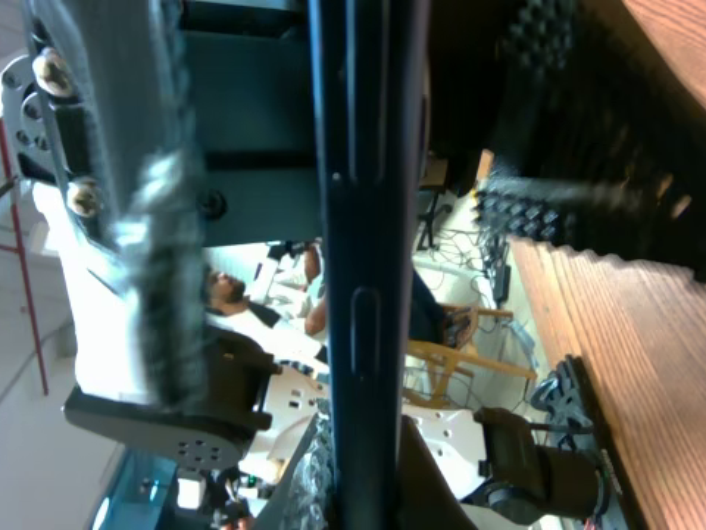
Query: Tell me which of pixel column 274, row 399 and pixel column 31, row 337 sits nearer to the lens.
Result: Pixel column 274, row 399
Query: Pixel column 406, row 430 is less than 50 millimeters from camera, true? (Y/N)
Result: N
Query: How far apart are pixel column 31, row 337 and pixel column 664, row 473 in real space, point to point in millimeters?
Result: 4673 millimeters
Query: Say the depth of pixel column 619, row 270. Report lengths in millimeters.
Result: 537 millimeters
Query: Pick the farther one: pixel column 102, row 412 or pixel column 496, row 504.
Result: Pixel column 496, row 504
Query: What's the distance from my viewpoint to pixel column 664, row 473 in millimeters?
Result: 409 millimeters
